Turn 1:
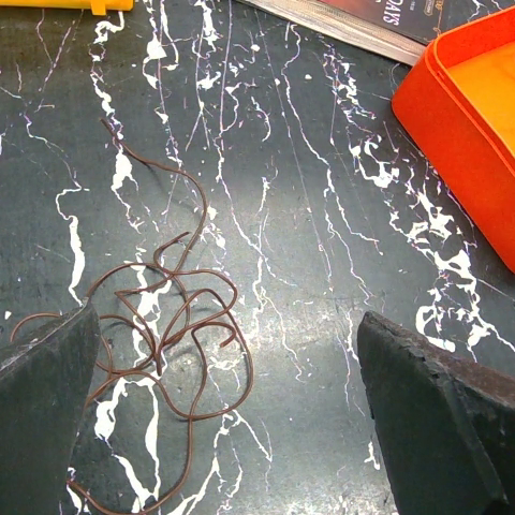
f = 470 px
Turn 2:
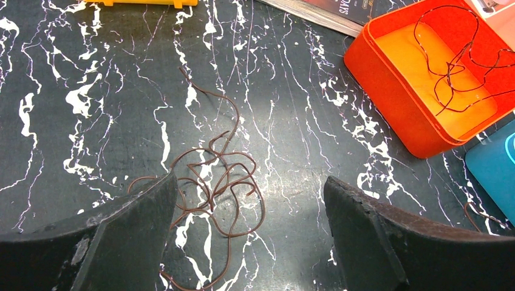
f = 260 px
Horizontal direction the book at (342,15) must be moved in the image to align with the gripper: left.
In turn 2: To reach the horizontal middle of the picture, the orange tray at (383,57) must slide left.
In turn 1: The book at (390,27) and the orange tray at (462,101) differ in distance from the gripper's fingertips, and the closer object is the orange tray.
